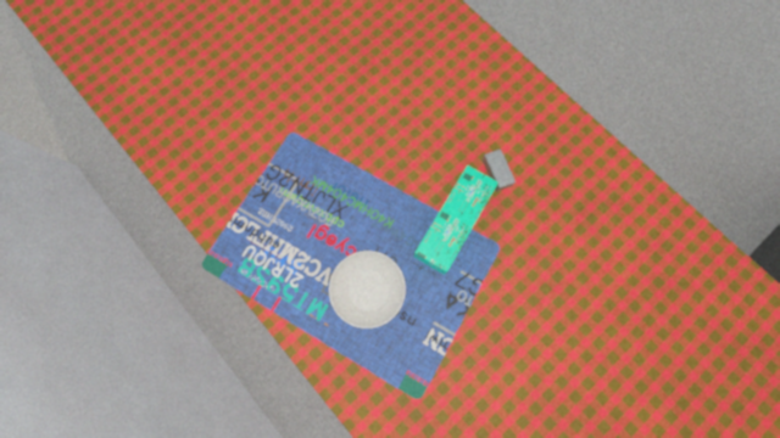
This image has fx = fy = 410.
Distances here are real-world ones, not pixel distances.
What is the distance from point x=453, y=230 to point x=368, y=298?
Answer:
16.3 cm
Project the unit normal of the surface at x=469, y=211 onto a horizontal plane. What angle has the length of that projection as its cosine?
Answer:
90°
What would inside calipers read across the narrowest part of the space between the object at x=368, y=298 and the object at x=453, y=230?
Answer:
3.2 cm
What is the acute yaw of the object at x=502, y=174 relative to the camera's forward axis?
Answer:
16°
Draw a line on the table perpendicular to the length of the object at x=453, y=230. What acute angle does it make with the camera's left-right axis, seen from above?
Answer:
35°
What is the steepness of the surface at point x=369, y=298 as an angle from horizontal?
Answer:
0°
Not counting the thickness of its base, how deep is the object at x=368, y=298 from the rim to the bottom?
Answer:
3.2 cm
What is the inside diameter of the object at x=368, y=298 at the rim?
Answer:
10.6 cm
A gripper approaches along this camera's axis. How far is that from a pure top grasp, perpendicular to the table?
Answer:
13°
